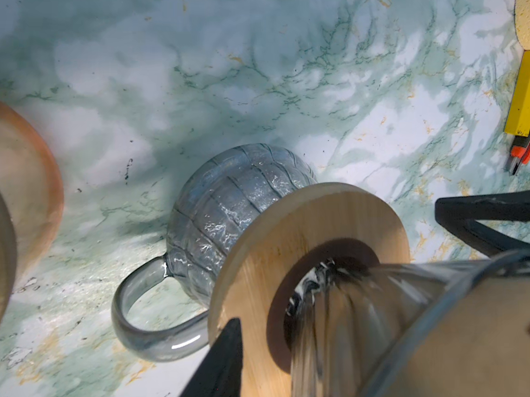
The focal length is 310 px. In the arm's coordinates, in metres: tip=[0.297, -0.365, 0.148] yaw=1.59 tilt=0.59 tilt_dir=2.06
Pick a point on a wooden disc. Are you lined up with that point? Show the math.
Wooden disc: pixel (325, 221)
Going straight down, the gripper lands at: (260, 287)
Gap right in the image ≈ 0.028 m
Gap up in the image ≈ 0.018 m
Image right, in the arm's axes = (cos(yaw), sin(yaw)) = (cos(1.59), sin(1.59)) = (-0.019, 1.000)
Image up, in the arm's axes = (-sin(yaw), cos(yaw)) = (-1.000, -0.019)
Move = gap right × image right + gap up × image up = 0.028 × (-0.019, 1.000) + 0.018 × (-1.000, -0.019) = (-0.019, 0.028) m
Target = tip + move = (0.297, -0.365) + (-0.019, 0.028) = (0.278, -0.337) m
Distance to move = √((-0.019)² + 0.028²) = 0.034 m
Lined up (within 0.02 m)? 0.034 ≥ 0.02, so no
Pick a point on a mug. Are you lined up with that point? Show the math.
Mug: pixel (251, 174)
Going straight down, the gripper lands at: (260, 287)
Gap right in the image ≈ 0.024 m (as if seen from straight overhead; perspective puts the point's pixel left of the landing spot)
Gap up in the image ≈ 0.023 m
Image right, in the arm's axes = (cos(yaw), sin(yaw)) = (cos(1.59), sin(1.59)) = (-0.019, 1.000)
Image up, in the arm's axes = (-sin(yaw), cos(yaw)) = (-1.000, -0.019)
Move = gap right × image right + gap up × image up = 0.024 × (-0.019, 1.000) + 0.023 × (-1.000, -0.019) = (-0.023, 0.024) m
Target = tip + move = (0.297, -0.365) + (-0.023, 0.024) = (0.274, -0.341) m
Distance to move = √((-0.023)² + 0.024²) = 0.033 m
Lined up (within 0.02 m)? 0.033 ≥ 0.02, so no
